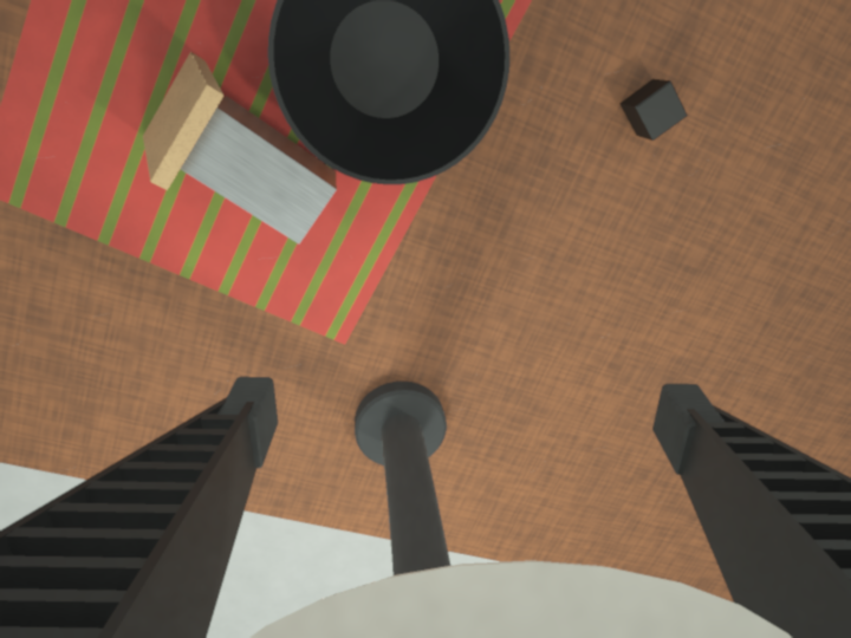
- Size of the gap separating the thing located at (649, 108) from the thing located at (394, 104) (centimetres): 12.0
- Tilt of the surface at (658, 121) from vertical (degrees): 90
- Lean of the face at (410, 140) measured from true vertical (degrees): 36
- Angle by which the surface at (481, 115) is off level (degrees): 73
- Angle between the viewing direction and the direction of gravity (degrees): 25
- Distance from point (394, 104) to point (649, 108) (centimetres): 20.2
